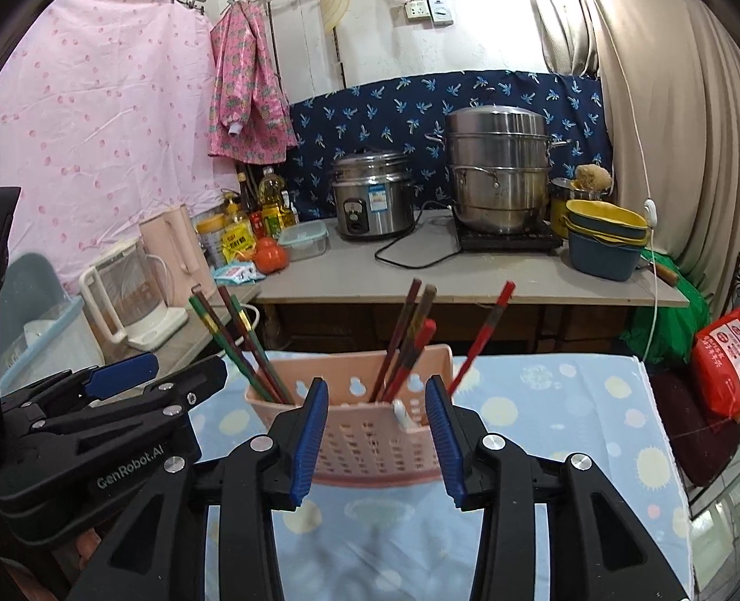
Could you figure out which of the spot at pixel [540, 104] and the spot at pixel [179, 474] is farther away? the spot at pixel [540, 104]
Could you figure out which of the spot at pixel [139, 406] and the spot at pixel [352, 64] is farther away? the spot at pixel [352, 64]
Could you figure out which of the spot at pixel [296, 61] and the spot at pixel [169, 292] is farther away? the spot at pixel [296, 61]
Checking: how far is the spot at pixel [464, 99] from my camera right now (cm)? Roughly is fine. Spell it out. eighty-three centimetres
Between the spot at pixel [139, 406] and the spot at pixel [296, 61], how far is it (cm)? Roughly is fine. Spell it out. one hundred thirty-nine centimetres
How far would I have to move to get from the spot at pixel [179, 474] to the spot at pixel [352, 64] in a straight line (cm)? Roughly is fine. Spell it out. one hundred thirty-two centimetres
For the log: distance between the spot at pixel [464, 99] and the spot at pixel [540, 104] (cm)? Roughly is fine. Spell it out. twenty-seven centimetres
